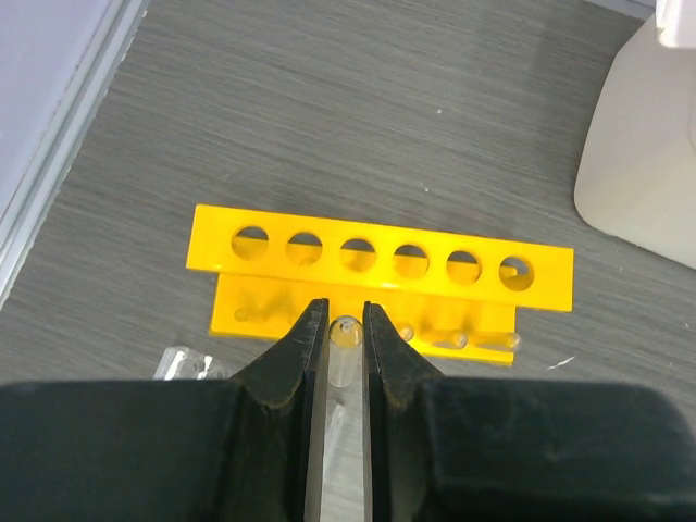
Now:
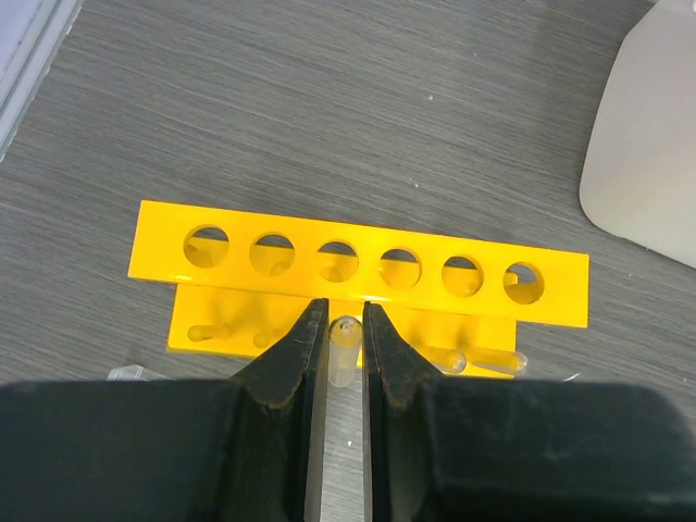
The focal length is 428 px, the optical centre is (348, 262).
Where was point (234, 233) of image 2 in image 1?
[271, 231]
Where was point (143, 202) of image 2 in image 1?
[197, 206]
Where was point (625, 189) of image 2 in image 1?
[612, 192]
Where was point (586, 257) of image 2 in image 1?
[571, 250]
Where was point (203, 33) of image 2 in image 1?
[238, 57]
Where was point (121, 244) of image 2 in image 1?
[169, 242]
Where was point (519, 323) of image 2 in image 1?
[517, 309]
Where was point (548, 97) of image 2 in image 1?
[546, 109]
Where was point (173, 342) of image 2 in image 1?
[215, 325]
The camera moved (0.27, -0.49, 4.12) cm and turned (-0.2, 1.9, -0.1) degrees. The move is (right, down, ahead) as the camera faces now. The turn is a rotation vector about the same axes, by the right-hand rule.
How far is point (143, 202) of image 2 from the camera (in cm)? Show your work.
Match in image 1: (197, 206)
Lens distortion: small
With the camera's turn undone = (197, 206) rotated by (0.2, -1.9, 0.1) degrees = (181, 203)
Parallax in x = 181 - 143 = 38 px
Pixels from centre = 181 - 348 = -167 px
Depth = (focal length · move right - pixels from centre · move ahead) / parallax = (428 · 0.27 - (-167) · 4.12) / 38 = (115.56 - (-688.04)) / 38 = 803.6 / 38 = 21.1 cm
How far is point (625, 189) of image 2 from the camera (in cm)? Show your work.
Match in image 1: (612, 192)
Lens distortion: small
With the camera's turn undone = (612, 192) rotated by (0.2, -1.9, 0.1) degrees = (593, 192)
Parallax in x = 593 - 625 = -32 px
Pixels from centre = 593 - 348 = 245 px
Depth = (focal length · move right - pixels from centre · move ahead) / parallax = (428 · 0.27 - 245 · 4.12) / (-32) = (115.56 - 1009.4) / (-32) = -893.84 / (-32) = 27.9 cm
